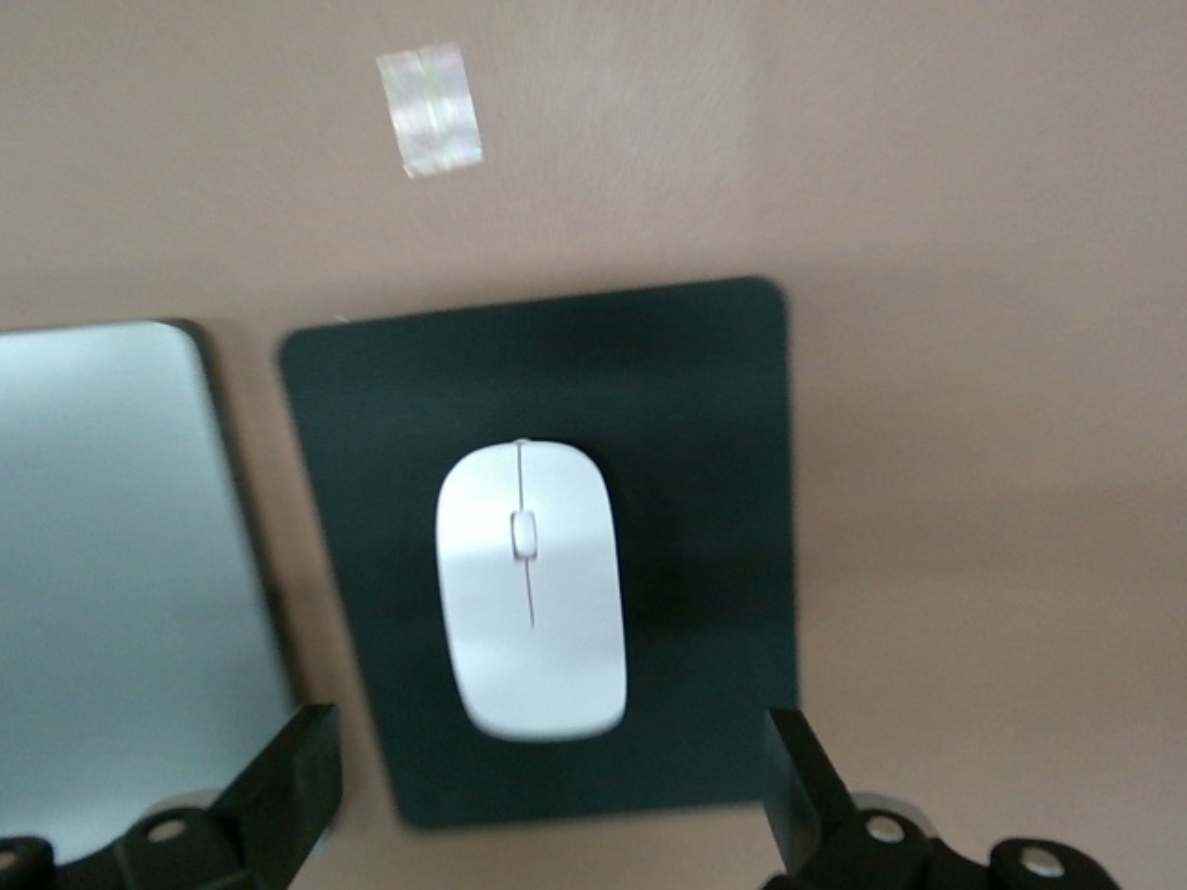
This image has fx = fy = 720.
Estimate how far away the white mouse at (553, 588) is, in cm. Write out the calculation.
Real size ≈ 6.2 cm
Edge pixels: (442, 599), (618, 582)
Apparent size = √((618 − 442)² + (599 − 582)²) = 177 px
Depth = focal length × real size / apparent size = 720 × 6.2 / 177 = 25.2 cm
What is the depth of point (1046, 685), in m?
0.27
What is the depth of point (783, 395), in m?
0.23
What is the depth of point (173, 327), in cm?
22.2
